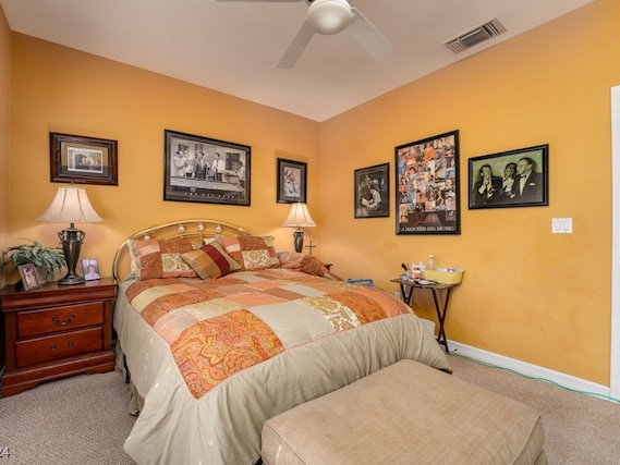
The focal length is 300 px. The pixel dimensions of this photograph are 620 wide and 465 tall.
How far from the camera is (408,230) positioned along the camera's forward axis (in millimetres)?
3387

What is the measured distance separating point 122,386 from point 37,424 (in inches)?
19.9

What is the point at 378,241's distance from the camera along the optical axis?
147 inches

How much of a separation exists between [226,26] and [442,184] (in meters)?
2.43

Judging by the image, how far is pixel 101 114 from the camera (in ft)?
9.20

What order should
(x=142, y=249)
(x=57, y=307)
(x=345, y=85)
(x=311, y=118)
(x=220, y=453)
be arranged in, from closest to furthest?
(x=220, y=453), (x=57, y=307), (x=142, y=249), (x=345, y=85), (x=311, y=118)

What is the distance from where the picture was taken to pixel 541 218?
2494mm

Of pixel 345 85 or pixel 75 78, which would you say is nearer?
pixel 75 78

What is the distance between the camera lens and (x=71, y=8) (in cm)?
219

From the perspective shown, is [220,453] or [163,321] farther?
[163,321]

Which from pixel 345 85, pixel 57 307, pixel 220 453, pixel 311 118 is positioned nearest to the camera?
pixel 220 453

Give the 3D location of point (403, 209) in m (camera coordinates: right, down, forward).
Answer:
(1.04, -0.26, 3.43)

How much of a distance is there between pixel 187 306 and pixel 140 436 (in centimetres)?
62

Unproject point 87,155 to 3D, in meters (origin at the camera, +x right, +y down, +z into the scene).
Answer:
(-2.08, -0.72, 2.72)

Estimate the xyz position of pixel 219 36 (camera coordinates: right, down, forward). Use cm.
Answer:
(-78, -168, 254)

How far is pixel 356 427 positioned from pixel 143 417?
86 centimetres

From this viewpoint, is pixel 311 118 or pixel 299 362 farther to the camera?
pixel 311 118

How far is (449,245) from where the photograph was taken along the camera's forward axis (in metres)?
3.06

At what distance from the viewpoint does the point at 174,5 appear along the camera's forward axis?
218cm

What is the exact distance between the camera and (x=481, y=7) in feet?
7.50

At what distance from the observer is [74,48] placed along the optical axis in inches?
105

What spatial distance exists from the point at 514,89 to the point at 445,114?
597mm

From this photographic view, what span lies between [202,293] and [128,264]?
59.0 inches
